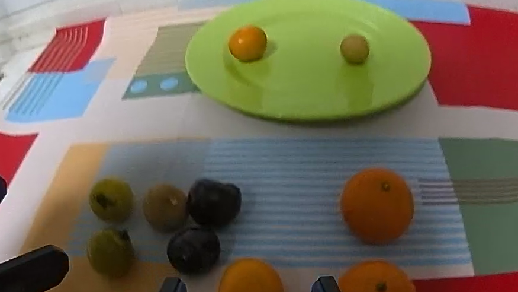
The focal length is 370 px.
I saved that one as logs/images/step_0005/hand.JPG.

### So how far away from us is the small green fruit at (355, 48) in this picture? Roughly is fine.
~28cm

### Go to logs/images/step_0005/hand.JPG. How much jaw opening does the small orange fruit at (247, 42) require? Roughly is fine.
~4cm

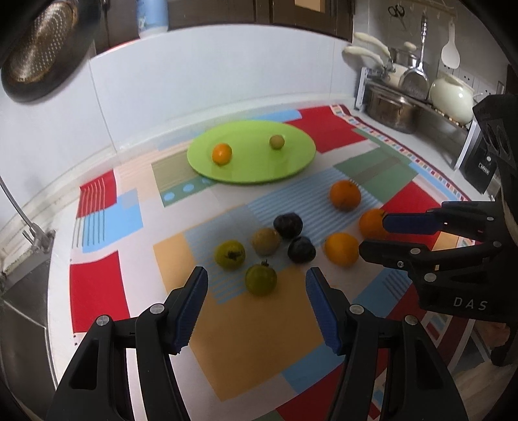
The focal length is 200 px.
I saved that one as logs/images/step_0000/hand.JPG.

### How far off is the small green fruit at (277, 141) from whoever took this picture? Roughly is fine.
~31cm

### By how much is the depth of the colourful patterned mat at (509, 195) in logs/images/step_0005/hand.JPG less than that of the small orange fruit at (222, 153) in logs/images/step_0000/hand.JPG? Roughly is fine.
9cm

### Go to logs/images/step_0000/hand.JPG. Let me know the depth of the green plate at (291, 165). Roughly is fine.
~28cm

